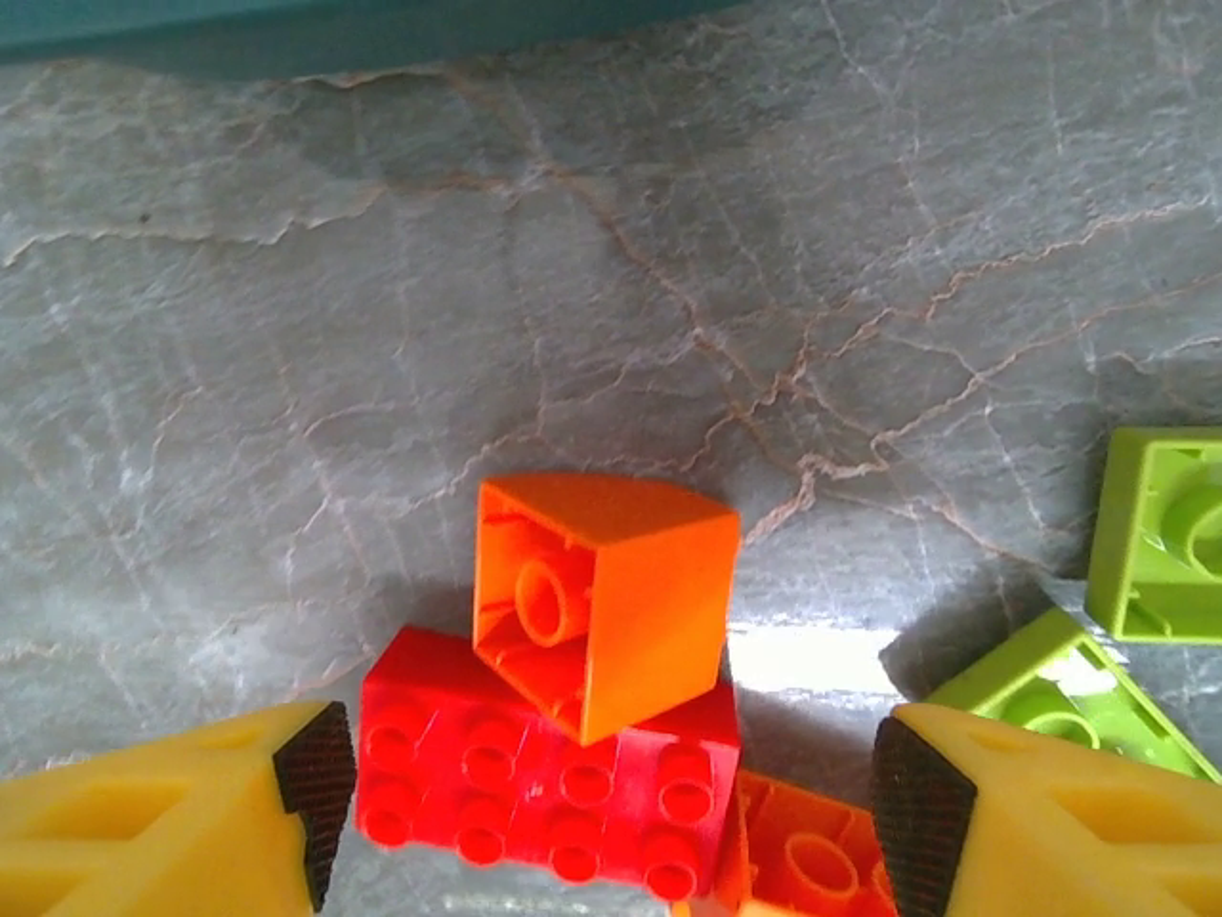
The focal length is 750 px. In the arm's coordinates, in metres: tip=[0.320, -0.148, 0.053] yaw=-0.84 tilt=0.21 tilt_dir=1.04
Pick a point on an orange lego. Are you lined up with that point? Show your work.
Orange lego: at (608, 602)
Going straight down, the gripper lands at: (617, 682)
Offset right in the image ~ -0.001 m
Offset up in the image ~ 0.012 m
Image right, in the arm's axes = (cos(yaw), sin(yaw)) = (cos(-0.84), sin(-0.84)) = (0.667, -0.745)
Image up, in the arm's axes = (-sin(yaw), cos(yaw)) = (0.745, 0.667)
Move = offset right * image right + offset up * image up = -0.001 * (0.667, -0.745) + 0.012 * (0.745, 0.667) = (0.008, 0.009) m
New position = tip + move = (0.320, -0.148) + (0.008, 0.009) = (0.328, -0.139) m
Distance to move = sqrt(0.008**2 + 0.009**2) = 0.012 m
Lined up (within 0.02 m)? 0.012 < 0.02, so yes
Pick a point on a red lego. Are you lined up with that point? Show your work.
Red lego: at (554, 784)
Going straight down, the gripper lands at: (617, 682)
Offset right in the image ~ -0.012 m
Offset up in the image ~ -0.027 m
Image right, in the arm's axes = (cos(yaw), sin(yaw)) = (cos(-0.84), sin(-0.84)) = (0.667, -0.745)
Image up, in the arm's axes = (-sin(yaw), cos(yaw)) = (0.745, 0.667)
Move = offset right * image right + offset up * image up = -0.012 * (0.667, -0.745) + (-0.027) * (0.745, 0.667) = (-0.028, -0.009) m
New position = tip + move = (0.320, -0.148) + (-0.028, -0.009) = (0.292, -0.157) m
Distance to move = sqrt((-0.028)**2 + (-0.009)**2) = 0.029 m
Lined up (within 0.02 m)? 0.029 >= 0.02, so no
